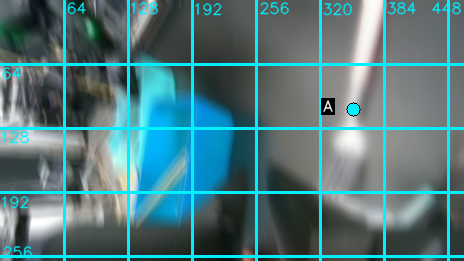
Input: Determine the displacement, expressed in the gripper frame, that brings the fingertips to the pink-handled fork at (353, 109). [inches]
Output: Right: 3.4 inches, up: 0.3 inches, forward: 3.5 inches.
